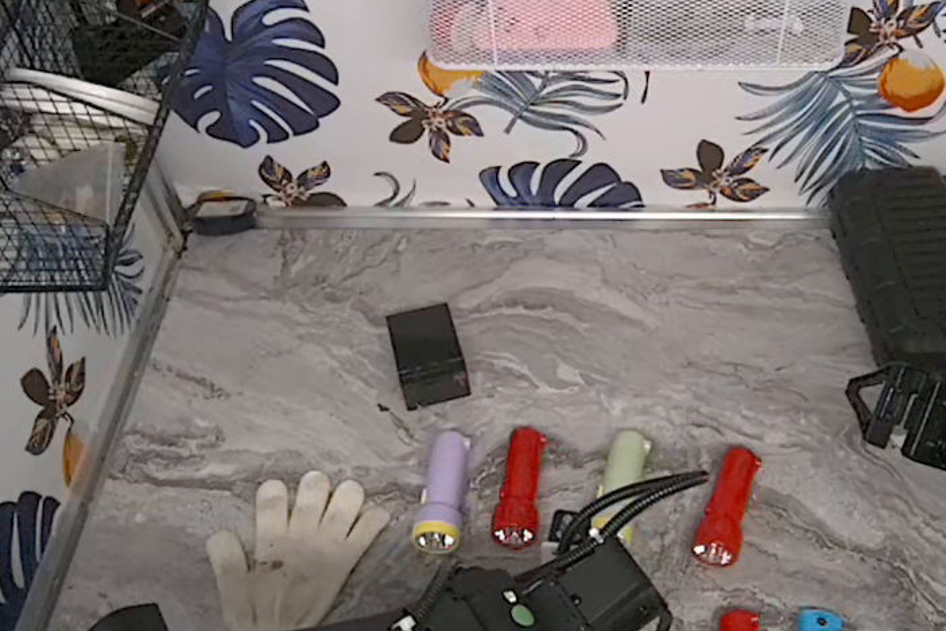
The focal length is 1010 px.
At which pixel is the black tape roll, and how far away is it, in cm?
(218, 211), 124.1 cm
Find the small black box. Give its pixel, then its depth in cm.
(426, 343), 107.2 cm
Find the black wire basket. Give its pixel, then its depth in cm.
(14, 147), 85.0 cm
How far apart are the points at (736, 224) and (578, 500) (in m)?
0.47
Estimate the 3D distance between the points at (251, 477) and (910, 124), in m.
0.83
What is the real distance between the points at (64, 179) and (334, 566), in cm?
41.7
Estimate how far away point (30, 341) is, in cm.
99.9
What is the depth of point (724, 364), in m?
1.11
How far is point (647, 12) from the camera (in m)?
0.98
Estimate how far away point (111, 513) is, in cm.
98.9
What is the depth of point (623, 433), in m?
1.03
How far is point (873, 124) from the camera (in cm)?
117.8
